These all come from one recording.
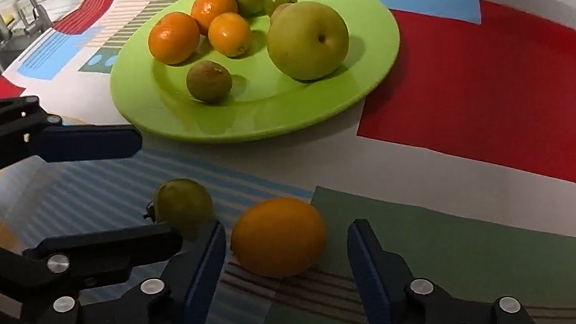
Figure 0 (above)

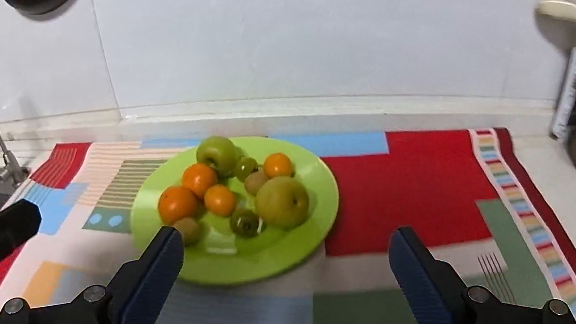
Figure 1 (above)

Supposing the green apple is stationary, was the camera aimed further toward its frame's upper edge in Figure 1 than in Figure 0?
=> yes
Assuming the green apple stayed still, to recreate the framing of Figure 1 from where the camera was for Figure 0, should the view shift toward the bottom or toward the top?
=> toward the top
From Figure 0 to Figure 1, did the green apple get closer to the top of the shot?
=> no
